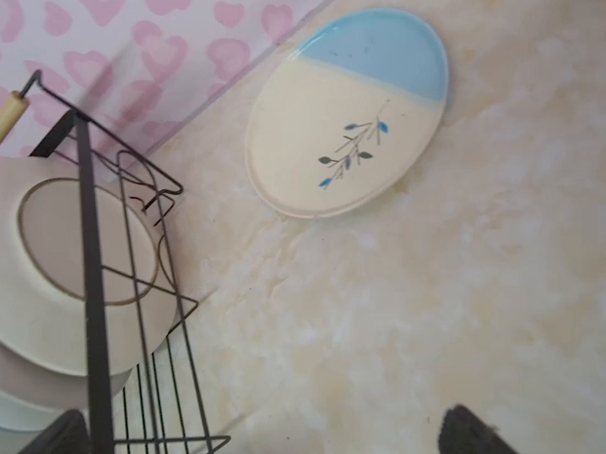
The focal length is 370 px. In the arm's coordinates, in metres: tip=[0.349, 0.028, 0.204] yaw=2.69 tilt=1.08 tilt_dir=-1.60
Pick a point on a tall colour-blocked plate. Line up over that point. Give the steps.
Tall colour-blocked plate: pixel (350, 103)
Spot straight below the gripper: (445, 422)
Offset right in the image: about -0.027 m
Offset up in the image: about 0.255 m
Image right, in the arm's axes = (cos(yaw), sin(yaw)) = (cos(2.69), sin(2.69)) = (-0.900, 0.436)
Image up, in the arm's axes = (-sin(yaw), cos(yaw)) = (-0.436, -0.900)
Move = offset right * image right + offset up * image up = -0.027 * (-0.900, 0.436) + 0.255 * (-0.436, -0.900) = (-0.087, -0.241) m
Goal = tip + move = (0.349, 0.028) + (-0.087, -0.241) = (0.262, -0.213) m
Distance to move = sqrt((-0.087)^2 + (-0.241)^2) = 0.256 m
Lined up before moving (within 0.02 m)? 0.256 >= 0.02, so no
